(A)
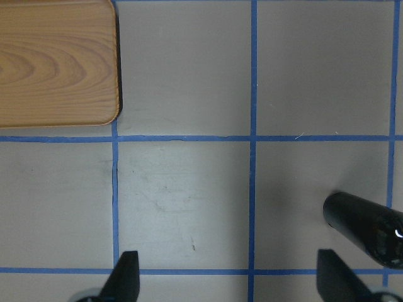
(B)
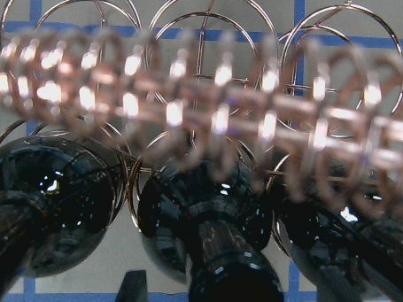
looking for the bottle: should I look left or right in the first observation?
Right

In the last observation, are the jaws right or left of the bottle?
Right

